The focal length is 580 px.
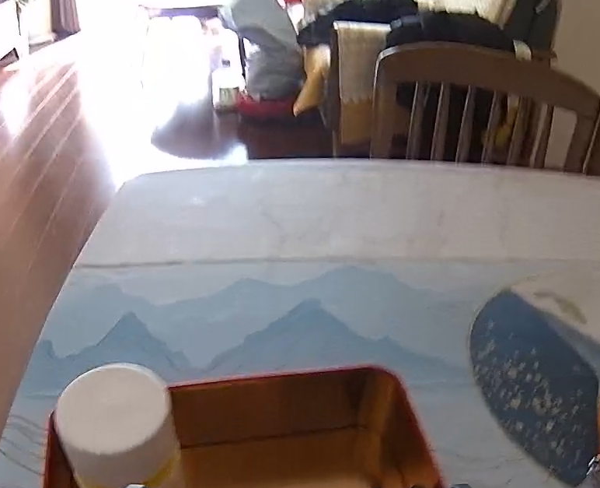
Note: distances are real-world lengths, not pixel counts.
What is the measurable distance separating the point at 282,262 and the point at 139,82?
9.969ft

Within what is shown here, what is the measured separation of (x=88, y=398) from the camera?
0.671 ft

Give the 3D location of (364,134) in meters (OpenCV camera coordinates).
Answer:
(0.230, -0.399, 2.075)

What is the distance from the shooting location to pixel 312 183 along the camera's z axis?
1.950 feet

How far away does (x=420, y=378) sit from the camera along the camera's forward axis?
377mm

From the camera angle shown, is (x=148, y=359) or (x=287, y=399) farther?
(x=148, y=359)

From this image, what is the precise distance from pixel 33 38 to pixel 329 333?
4.578 meters

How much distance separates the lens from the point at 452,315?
43.3 cm

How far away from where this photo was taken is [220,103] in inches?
108.56

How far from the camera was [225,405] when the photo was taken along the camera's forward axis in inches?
11.68

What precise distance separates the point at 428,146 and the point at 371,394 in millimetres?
927

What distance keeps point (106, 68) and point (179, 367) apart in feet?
11.856

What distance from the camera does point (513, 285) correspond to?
1.542 ft

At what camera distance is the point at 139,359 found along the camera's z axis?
381mm

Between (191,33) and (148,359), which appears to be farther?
(191,33)

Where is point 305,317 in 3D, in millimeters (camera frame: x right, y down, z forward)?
(4, 53, 422)

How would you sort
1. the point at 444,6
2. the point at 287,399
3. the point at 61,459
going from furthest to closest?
the point at 444,6 → the point at 287,399 → the point at 61,459

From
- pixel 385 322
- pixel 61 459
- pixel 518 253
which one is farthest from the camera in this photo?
pixel 518 253

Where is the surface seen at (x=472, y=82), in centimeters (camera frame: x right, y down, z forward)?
(32.5, -31.8, 106.0)

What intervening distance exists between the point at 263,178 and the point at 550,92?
2.339ft

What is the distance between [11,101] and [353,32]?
7.345ft

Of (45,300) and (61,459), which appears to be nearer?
(61,459)

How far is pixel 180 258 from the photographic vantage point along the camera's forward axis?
1.572 feet
